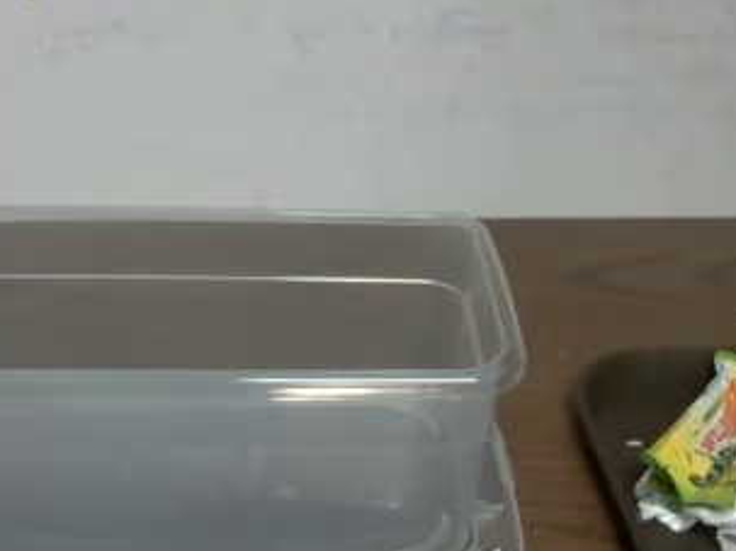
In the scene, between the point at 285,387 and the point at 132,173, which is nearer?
the point at 285,387

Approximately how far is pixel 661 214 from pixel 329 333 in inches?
13.81

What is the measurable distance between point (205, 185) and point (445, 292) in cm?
28.8

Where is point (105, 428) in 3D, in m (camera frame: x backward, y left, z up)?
(-0.266, 0.088, -0.052)

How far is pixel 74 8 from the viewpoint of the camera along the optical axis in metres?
0.544

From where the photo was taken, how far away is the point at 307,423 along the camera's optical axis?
0.871ft

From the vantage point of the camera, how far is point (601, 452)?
1.139ft

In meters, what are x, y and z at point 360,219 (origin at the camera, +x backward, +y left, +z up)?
(-0.363, 0.003, 0.025)

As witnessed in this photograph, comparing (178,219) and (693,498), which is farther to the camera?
(178,219)

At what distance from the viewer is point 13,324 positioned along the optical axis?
392 millimetres

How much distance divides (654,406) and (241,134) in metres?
0.347

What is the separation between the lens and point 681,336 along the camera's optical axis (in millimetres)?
459

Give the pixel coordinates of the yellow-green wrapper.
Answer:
(725, 418)

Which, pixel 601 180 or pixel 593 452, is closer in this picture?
pixel 593 452

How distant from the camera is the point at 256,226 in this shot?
14.50 inches

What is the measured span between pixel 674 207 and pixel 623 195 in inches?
1.76

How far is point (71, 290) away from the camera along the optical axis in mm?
385

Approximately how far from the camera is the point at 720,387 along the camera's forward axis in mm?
367

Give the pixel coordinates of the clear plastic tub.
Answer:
[91,394]
